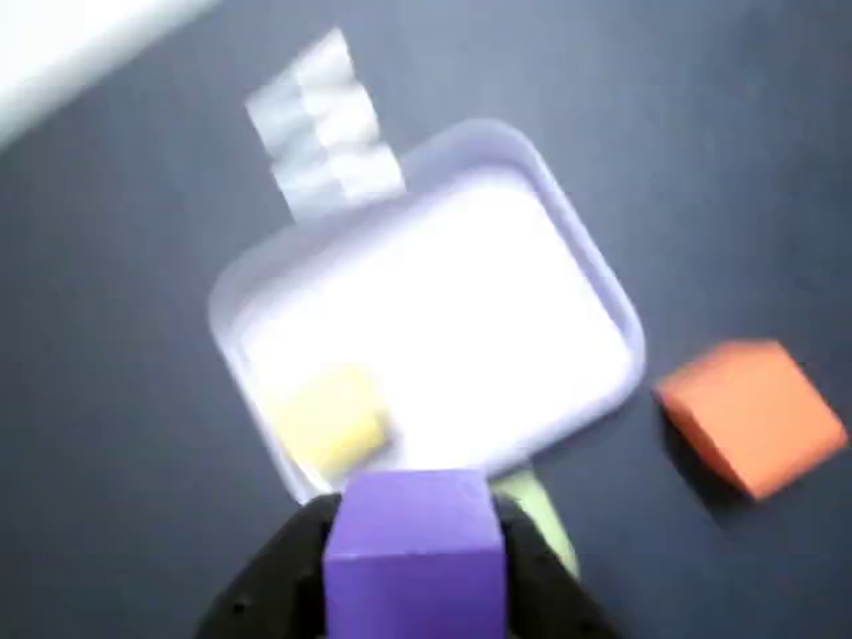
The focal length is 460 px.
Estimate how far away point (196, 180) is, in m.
0.178
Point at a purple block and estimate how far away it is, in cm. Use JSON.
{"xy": [416, 546], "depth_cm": 8.1}
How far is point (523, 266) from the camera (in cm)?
16.4
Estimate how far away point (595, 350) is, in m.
0.160
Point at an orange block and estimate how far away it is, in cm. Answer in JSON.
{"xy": [752, 414], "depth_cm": 12.9}
